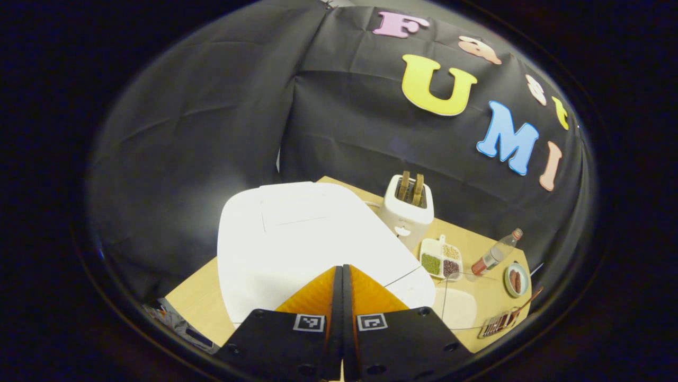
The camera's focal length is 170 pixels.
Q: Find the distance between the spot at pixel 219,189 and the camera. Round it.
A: 68 cm.
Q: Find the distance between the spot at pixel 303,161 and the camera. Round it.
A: 91 cm.
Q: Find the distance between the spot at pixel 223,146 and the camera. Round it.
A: 60 cm.
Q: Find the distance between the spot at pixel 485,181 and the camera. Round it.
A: 60 cm.
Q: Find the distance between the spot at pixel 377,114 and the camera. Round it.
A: 66 cm.
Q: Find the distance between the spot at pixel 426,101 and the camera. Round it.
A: 56 cm.
